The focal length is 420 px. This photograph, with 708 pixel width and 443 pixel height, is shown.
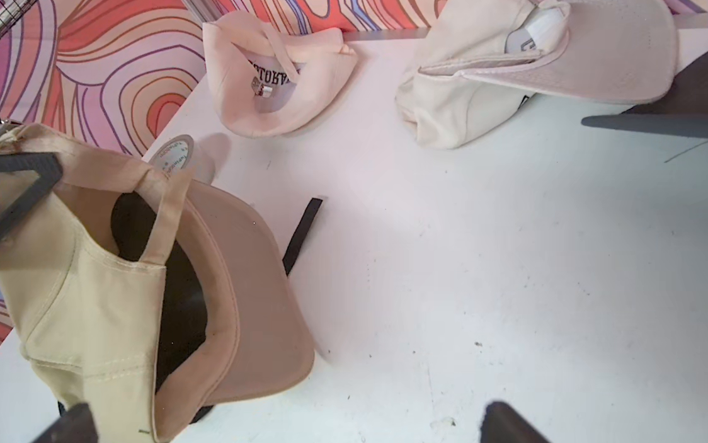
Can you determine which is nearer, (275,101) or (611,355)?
(611,355)

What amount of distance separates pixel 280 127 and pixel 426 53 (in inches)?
7.40

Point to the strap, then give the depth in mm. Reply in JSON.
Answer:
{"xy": [167, 212], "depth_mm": 252}

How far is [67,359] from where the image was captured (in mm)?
264

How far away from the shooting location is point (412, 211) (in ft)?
1.34

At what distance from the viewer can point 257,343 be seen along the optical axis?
298 mm

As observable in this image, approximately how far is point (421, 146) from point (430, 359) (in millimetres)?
183

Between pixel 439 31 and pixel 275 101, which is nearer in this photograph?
pixel 439 31

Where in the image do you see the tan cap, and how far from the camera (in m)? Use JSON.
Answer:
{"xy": [88, 291], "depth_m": 0.251}

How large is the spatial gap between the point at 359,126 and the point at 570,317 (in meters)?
0.28

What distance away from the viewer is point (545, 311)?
320 millimetres

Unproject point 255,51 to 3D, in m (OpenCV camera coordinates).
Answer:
(-0.146, -0.231, 0.584)

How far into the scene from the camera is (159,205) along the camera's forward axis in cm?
25.9

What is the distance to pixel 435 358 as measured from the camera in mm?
332

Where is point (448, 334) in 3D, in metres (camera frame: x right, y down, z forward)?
(0.067, 0.077, 0.338)

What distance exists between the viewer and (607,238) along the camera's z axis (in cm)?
32.8

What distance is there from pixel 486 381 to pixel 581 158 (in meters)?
0.18

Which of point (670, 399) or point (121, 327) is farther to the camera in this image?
point (670, 399)

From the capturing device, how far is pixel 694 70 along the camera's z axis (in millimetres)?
351
